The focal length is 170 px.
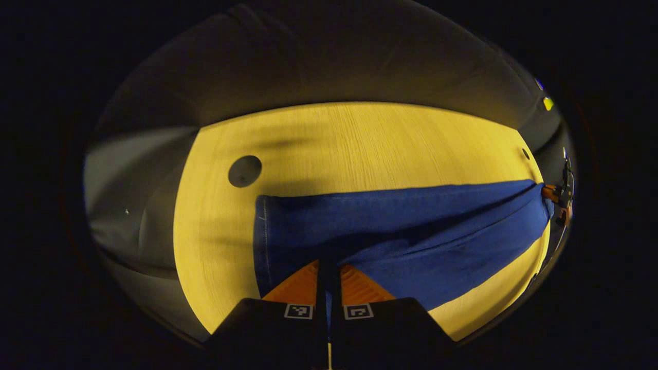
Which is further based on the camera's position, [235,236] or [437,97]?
[437,97]

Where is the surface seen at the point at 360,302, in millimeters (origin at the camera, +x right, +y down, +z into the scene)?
(16, 77, 76)

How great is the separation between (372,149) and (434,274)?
0.692 feet

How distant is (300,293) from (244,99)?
0.282 m

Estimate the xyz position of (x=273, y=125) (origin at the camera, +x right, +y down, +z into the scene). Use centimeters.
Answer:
(-9.6, -11.7, 24.1)

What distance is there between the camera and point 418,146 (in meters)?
0.231

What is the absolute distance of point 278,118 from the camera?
24.6cm

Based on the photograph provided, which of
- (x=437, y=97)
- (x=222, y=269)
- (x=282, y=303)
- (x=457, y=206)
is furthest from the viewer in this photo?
(x=437, y=97)

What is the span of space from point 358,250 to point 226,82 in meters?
0.283

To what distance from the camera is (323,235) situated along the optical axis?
0.175 metres

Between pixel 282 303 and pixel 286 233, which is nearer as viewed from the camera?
pixel 282 303

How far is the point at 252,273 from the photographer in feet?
0.518

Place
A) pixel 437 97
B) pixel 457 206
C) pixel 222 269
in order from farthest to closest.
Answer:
pixel 437 97
pixel 457 206
pixel 222 269

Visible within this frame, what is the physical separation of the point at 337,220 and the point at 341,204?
0.070ft

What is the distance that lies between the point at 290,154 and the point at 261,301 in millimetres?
200

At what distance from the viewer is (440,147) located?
0.232 meters

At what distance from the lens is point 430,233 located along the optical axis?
0.567 feet

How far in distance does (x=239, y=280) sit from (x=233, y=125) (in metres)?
0.282

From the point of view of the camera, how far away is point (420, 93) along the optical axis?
215 millimetres

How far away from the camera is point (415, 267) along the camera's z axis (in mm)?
156

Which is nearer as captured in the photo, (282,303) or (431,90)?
(282,303)

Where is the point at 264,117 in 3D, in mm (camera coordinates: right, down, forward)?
(-118, -141, 248)

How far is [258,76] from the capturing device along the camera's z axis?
146mm
